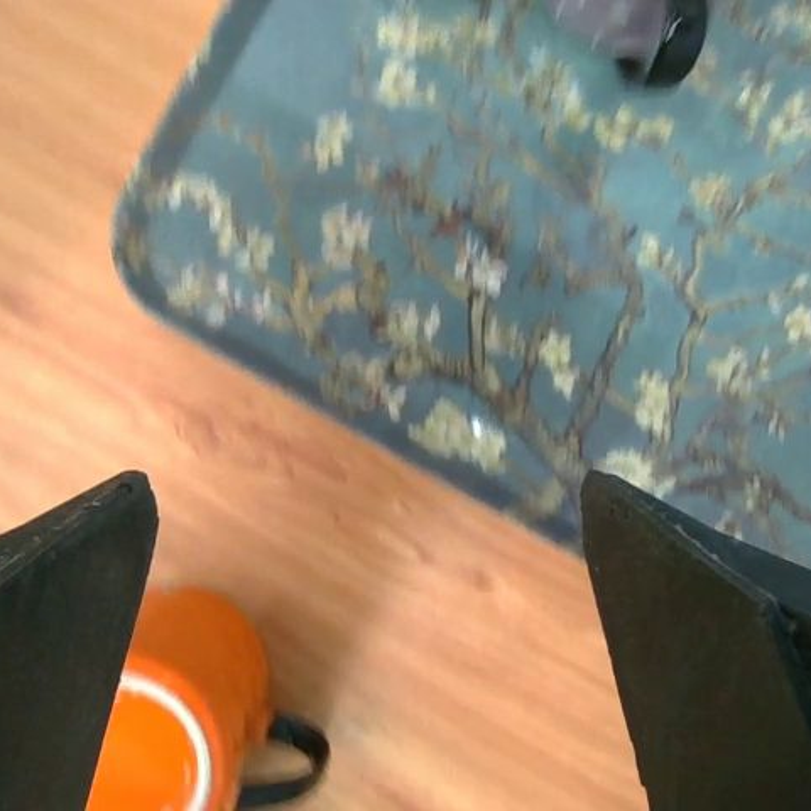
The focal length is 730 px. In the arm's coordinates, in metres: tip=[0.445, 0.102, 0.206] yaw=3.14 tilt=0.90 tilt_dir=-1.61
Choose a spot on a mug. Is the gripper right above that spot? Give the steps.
Mug: pixel (195, 718)
Spot straight below the gripper: (342, 447)
Offset right in the image: about -0.052 m
Offset up in the image: about -0.092 m
Image right, in the arm's axes = (cos(yaw), sin(yaw)) = (cos(3.14), sin(3.14)) = (-1.000, 0.002)
Image up, in the arm's axes = (-sin(yaw), cos(yaw)) = (-0.002, -1.000)
Move = offset right * image right + offset up * image up = -0.052 * (-1.000, 0.002) + (-0.092) * (-0.002, -1.000) = (0.052, 0.092) m
Target = tip + move = (0.445, 0.102) + (0.052, 0.092) = (0.497, 0.194) m
Distance to move = sqrt(0.052^2 + 0.092^2) = 0.106 m
Lined up (within 0.02 m)? 0.106 >= 0.02, so no
